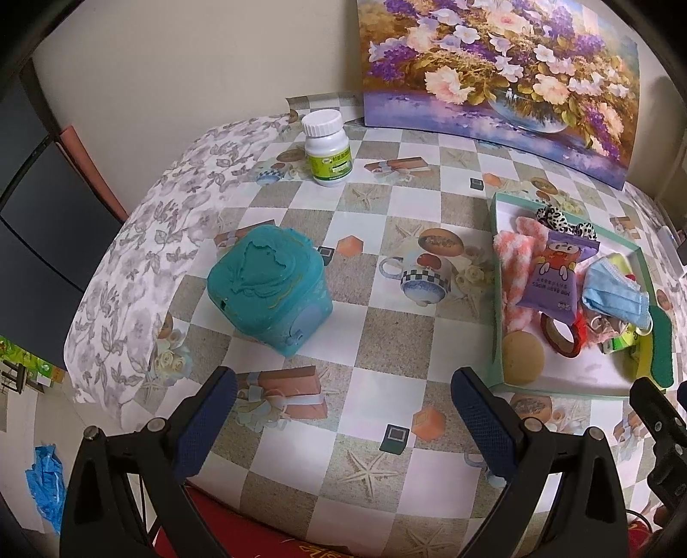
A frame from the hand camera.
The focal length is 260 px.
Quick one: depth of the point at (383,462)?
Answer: 185 mm.
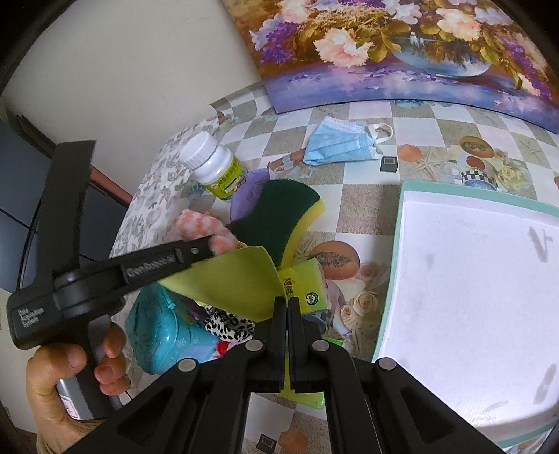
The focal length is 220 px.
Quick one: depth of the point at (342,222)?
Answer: 215 mm.
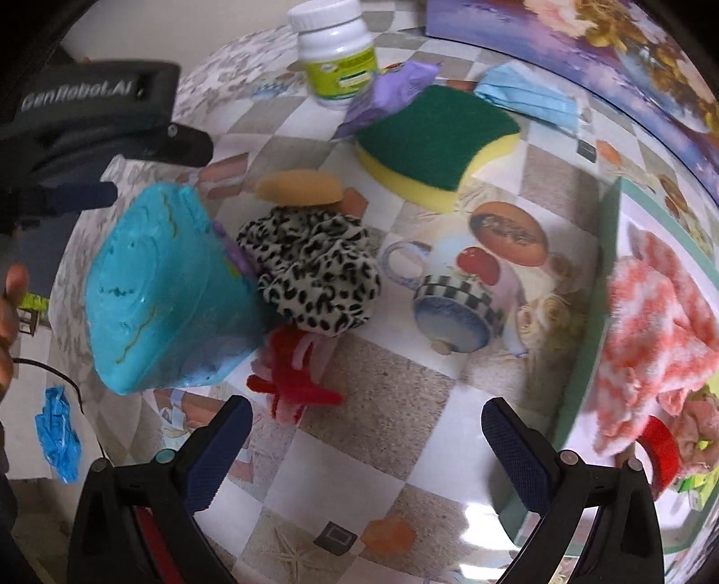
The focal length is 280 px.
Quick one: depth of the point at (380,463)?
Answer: 131 mm.
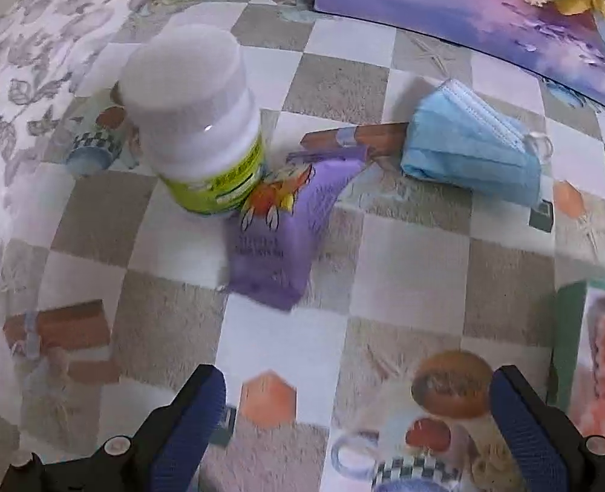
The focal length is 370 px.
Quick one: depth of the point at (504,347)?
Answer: 189 mm.
